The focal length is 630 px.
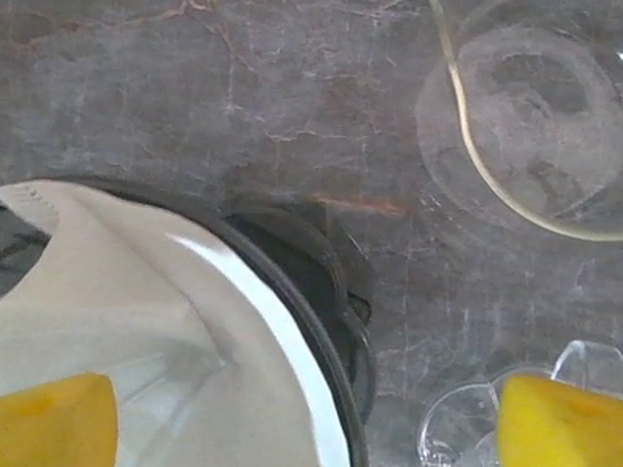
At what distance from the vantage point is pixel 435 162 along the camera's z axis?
27.2 centimetres

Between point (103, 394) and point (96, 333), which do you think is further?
point (96, 333)

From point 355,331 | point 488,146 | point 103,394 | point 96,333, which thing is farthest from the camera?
point 488,146

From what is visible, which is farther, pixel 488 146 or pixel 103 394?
pixel 488 146

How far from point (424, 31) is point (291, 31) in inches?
2.32

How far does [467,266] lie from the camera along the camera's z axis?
0.27 m

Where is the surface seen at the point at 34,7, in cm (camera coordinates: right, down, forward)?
(-13.3, -10.8, 28.8)

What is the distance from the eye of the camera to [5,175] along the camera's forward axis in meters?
0.30

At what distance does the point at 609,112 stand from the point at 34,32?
0.869ft

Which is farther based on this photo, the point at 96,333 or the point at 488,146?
the point at 488,146

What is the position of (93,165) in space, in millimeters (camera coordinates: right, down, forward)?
(-103, -32, 291)

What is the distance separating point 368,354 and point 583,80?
6.23 inches

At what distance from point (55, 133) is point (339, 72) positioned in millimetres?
138

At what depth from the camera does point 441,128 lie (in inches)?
10.64

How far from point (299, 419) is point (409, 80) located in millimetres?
191

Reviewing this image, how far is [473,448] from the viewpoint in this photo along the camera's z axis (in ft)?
0.92

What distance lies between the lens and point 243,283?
0.11 m

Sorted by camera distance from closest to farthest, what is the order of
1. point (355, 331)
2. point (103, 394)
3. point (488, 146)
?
point (103, 394), point (355, 331), point (488, 146)

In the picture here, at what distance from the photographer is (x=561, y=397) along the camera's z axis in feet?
0.28

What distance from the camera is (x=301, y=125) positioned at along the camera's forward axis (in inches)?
10.93

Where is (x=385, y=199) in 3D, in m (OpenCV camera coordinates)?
(0.033, -0.016, 0.276)

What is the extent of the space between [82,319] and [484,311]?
202 millimetres

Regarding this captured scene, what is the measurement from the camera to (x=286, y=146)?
279 mm
